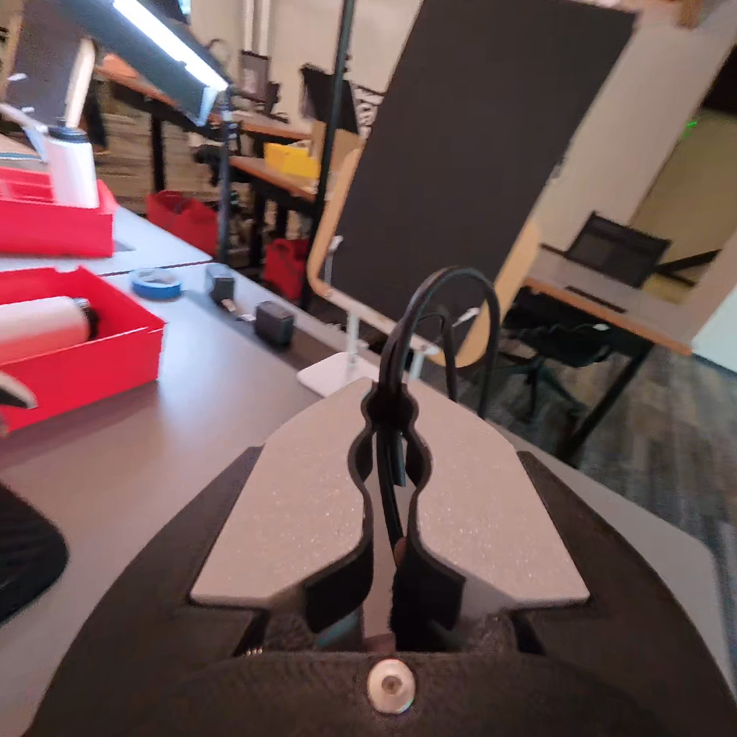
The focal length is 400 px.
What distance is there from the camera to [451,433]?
9.9 centimetres

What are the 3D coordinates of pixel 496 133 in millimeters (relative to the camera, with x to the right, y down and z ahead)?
(172, -307, 562)

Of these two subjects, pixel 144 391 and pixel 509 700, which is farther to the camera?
pixel 144 391

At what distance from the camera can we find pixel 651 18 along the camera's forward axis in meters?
5.26

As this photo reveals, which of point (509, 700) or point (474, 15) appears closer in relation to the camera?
point (509, 700)

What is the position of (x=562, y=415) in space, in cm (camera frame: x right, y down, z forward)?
(115.7, 29.7, 231.0)

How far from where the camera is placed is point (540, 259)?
6.838ft

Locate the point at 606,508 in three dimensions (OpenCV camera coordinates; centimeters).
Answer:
(40.8, 24.4, 64.5)

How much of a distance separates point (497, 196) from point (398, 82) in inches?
9.08

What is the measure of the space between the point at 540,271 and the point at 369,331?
1.05m

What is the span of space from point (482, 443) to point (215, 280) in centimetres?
87.3

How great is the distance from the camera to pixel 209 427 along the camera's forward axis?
58.9 centimetres

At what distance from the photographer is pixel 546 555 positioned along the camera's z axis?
6.6 centimetres

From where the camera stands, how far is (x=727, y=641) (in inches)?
49.80

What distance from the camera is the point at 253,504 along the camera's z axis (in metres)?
0.08

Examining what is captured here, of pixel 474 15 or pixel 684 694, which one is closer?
pixel 684 694

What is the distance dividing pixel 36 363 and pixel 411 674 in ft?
1.90

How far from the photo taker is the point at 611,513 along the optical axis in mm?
640

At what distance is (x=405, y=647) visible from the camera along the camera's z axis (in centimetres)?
37.1

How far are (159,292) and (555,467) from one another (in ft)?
2.77

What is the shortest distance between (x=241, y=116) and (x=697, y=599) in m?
3.07
